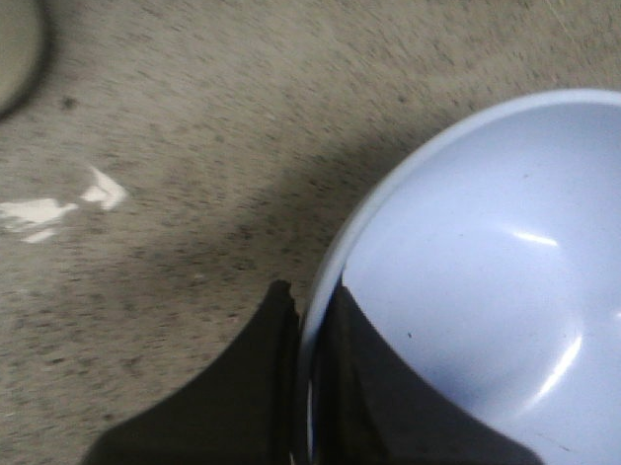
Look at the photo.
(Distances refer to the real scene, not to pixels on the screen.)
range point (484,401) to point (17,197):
9 inches
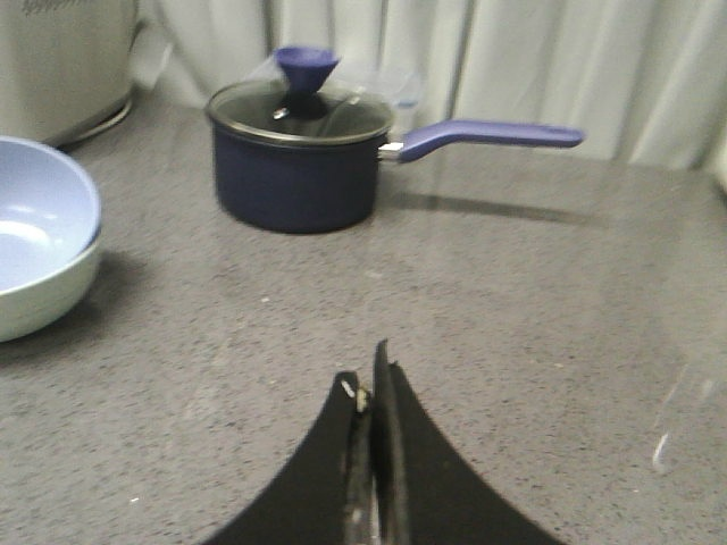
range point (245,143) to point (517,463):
12 inches
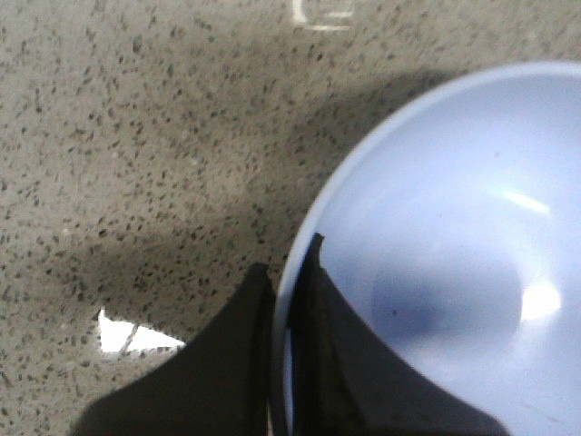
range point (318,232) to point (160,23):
4 inches
